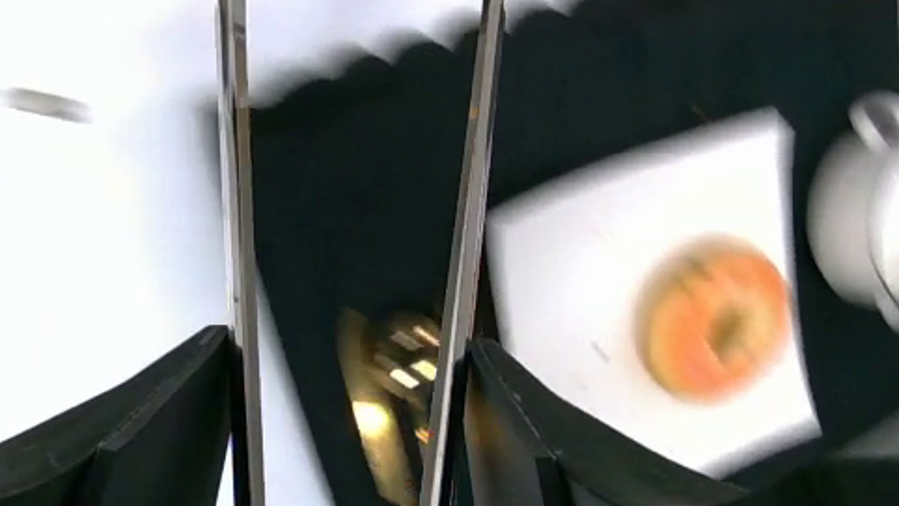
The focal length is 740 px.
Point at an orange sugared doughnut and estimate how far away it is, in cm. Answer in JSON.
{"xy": [713, 327], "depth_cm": 41.3}
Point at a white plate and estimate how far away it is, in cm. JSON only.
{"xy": [575, 247], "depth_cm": 39.5}
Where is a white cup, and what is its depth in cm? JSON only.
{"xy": [890, 193], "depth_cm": 44.9}
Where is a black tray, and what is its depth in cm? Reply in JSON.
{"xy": [788, 25], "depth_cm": 44.2}
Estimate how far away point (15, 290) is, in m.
0.31
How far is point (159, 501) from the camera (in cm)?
10.2
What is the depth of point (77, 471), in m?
0.08
